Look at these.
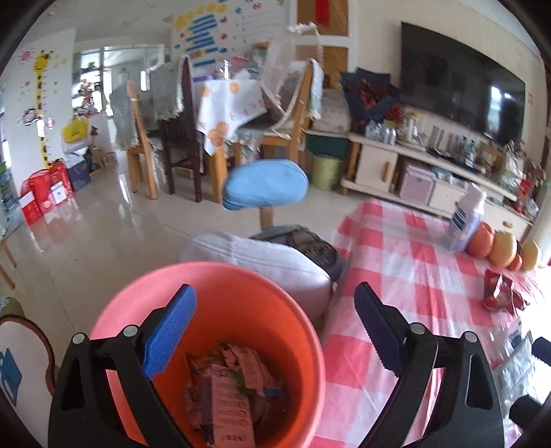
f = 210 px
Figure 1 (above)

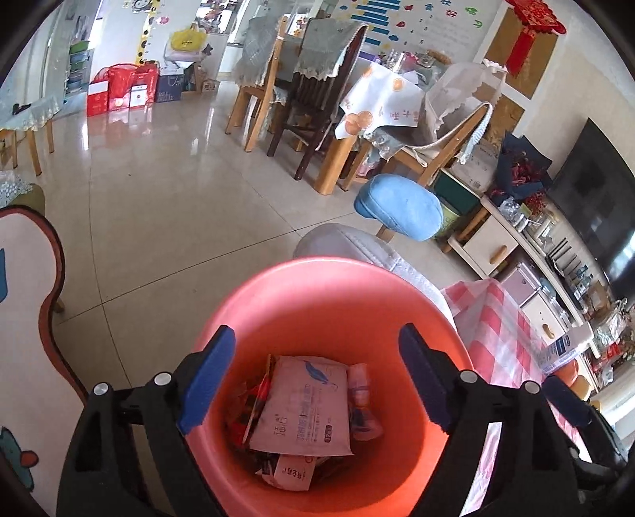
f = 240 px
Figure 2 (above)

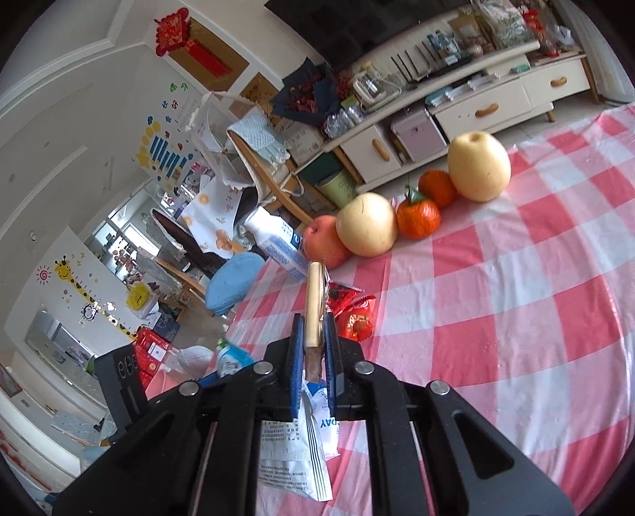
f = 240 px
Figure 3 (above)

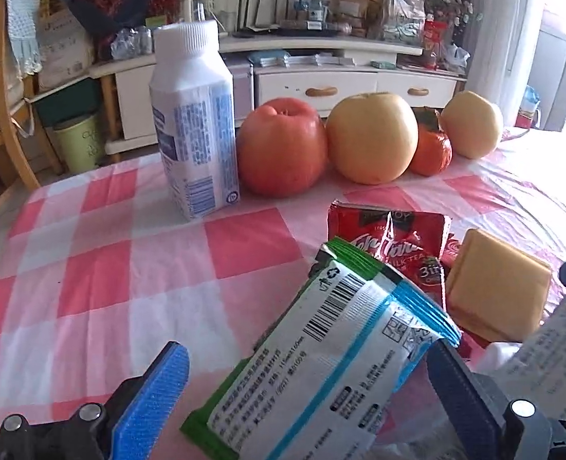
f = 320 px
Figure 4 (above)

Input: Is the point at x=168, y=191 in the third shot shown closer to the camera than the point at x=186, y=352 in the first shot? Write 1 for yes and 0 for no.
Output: 0
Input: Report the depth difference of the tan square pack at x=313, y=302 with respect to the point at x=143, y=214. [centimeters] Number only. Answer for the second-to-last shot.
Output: -390.0
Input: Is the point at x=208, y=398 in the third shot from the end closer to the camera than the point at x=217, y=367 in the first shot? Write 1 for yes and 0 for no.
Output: 1
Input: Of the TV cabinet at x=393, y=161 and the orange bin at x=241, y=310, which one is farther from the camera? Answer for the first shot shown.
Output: TV cabinet
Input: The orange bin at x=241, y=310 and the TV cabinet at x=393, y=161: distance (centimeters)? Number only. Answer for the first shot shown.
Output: 134.0
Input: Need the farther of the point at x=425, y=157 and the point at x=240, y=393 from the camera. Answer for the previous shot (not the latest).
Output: point at x=425, y=157
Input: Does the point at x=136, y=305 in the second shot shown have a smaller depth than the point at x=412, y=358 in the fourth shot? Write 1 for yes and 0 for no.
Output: 0
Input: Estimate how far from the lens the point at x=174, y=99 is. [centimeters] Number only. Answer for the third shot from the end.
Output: 183.6
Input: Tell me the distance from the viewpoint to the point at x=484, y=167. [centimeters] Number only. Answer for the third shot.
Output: 19.4
